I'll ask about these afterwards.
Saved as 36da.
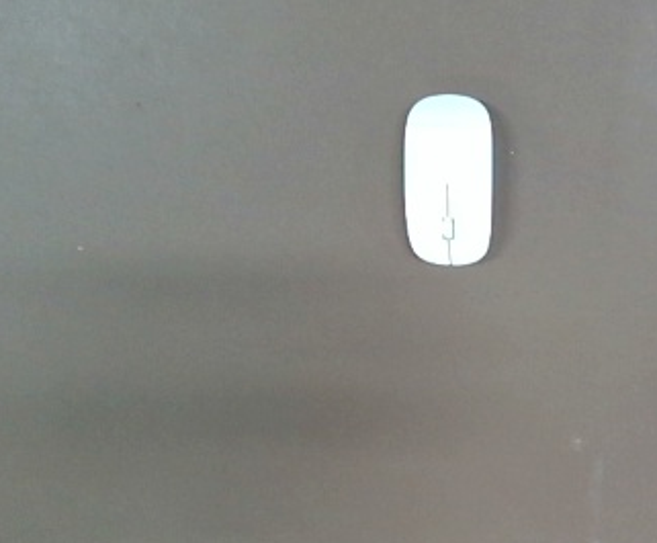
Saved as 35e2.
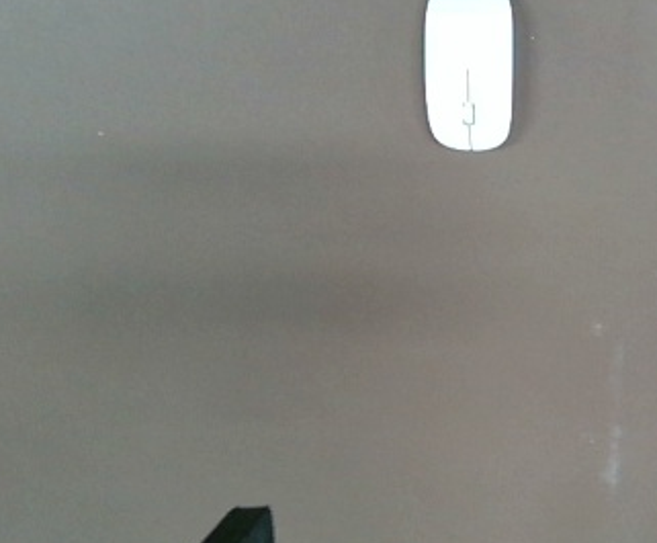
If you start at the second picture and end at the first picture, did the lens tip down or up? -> Up
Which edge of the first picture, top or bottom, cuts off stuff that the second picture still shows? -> Bottom
